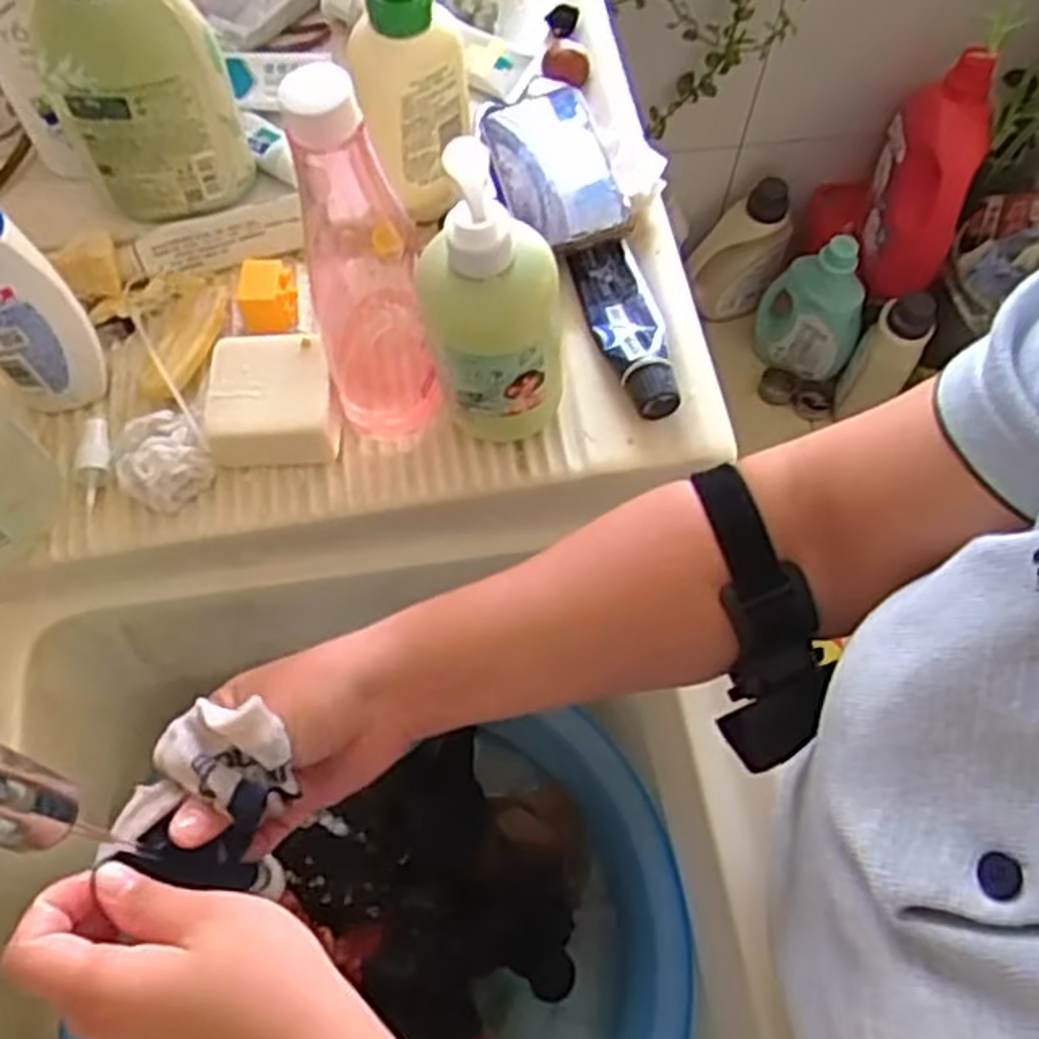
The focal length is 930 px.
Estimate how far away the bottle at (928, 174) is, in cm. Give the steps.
Edges: (973, 46), (876, 300)
Actual span ≈ 43.9 cm
Span in pixels = √((973 - 876)² + (300 - 46)²) = 272 px
Depth = focal length · actual span / span in pixels = 930 · 43.9 / 272 = 150.1 cm
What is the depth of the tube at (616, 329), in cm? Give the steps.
Edges: (592, 245), (666, 417)
Actual span ≈ 11.3 cm
Span in pixels = √((666 - 592)² + (417 - 245)²) = 187 px
Depth = focal length · actual span / span in pixels = 930 · 11.3 / 187 = 56.2 cm
